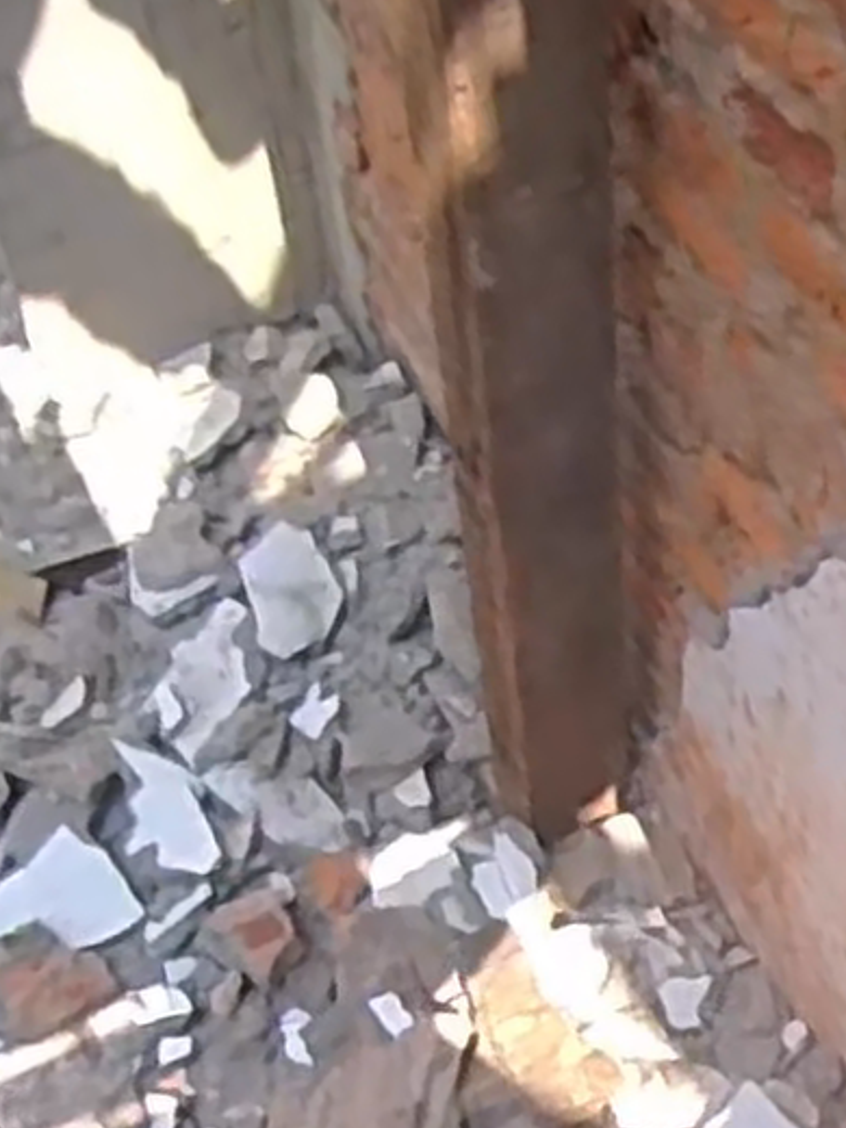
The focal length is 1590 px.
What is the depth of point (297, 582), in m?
1.826
